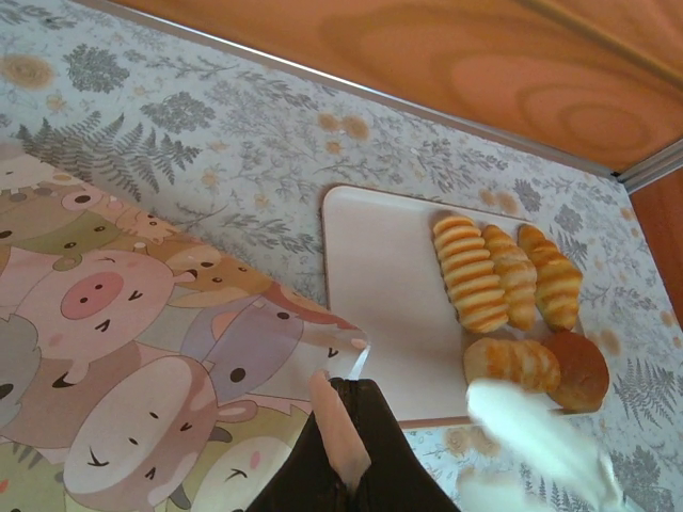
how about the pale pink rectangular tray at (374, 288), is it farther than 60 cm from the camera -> no
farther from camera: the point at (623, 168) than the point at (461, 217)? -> yes
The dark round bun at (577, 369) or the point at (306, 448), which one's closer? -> the point at (306, 448)
